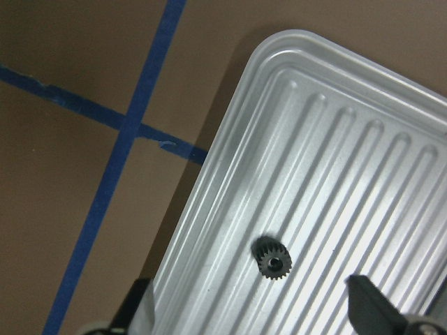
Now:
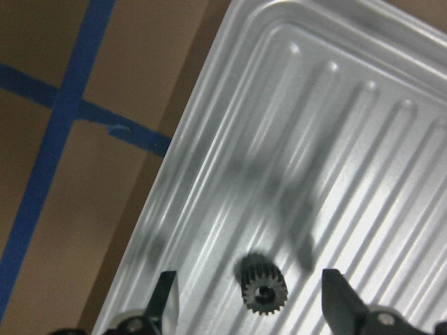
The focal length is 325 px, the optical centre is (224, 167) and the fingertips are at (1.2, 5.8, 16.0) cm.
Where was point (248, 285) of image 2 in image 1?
[263, 257]
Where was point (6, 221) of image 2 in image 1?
[82, 213]
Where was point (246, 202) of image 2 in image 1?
[260, 196]
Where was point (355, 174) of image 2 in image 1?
[339, 175]
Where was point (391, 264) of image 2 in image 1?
[369, 242]
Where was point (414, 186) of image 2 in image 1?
[384, 183]
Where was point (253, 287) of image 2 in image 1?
[266, 259]
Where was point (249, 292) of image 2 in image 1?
[263, 263]
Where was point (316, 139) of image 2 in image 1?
[311, 149]
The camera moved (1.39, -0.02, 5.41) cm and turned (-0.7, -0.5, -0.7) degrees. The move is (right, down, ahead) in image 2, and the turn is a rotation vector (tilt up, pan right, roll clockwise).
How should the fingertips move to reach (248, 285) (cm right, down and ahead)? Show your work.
Same point in image 1: (263, 257)
Lens distortion: small
Without the rotation = (263, 257) rotated by (0.7, 0.5, 0.7) degrees = (265, 253)
Disparity in y = 253 - 285 = -32 px
Pixels from centre = 253 - 167 = 86 px
Depth = (focal length · move down - pixels from centre · move ahead) / disparity = (325 · (-0.02) - 86 · 5.41) / (-32) = (-6.5 - 465.26) / (-32) = -471.76 / (-32) = 14.7 cm
Right of the camera = (x - centre x) · depth / focal length = (248 - 224) · 14.7 / 325 = 1.1 cm
Down from the camera = (y - centre y) · depth / focal length = (285 - 167) · 14.7 / 325 = 5.3 cm
From the fingertips = (right, down, depth) - fingertips = (1.1, 5.3, 14.7) - (1.2, 5.8, 16.0) = (-0.1, -0.5, -1.3) cm
Would closing now pinch that exact spot? yes
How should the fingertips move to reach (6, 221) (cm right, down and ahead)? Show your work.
Same point in image 1: (82, 213)
Lens distortion: small
Without the rotation = (82, 213) rotated by (0.7, 0.5, 0.7) degrees = (85, 207)
Disparity in x = 85 - 6 = 79 px
Pixels from centre = 85 - 224 = -139 px
Depth = (focal length · move right - pixels from centre · move ahead) / disparity = (325 · 1.39 - (-139) · 5.41) / 79 = (451.75 - (-751.99)) / 79 = 1203.74 / 79 = 15.2 cm
Right of the camera = (x - centre x) · depth / focal length = (6 - 224) · 15.2 / 325 = -10.2 cm
Down from the camera = (y - centre y) · depth / focal length = (221 - 167) · 15.2 / 325 = 2.5 cm
From the fingertips = (right, down, depth) - fingertips = (-10.2, 2.5, 15.2) - (1.2, 5.8, 16.0) = (-11.4, -3.3, -0.8) cm
Would closing now pinch that exact spot? no
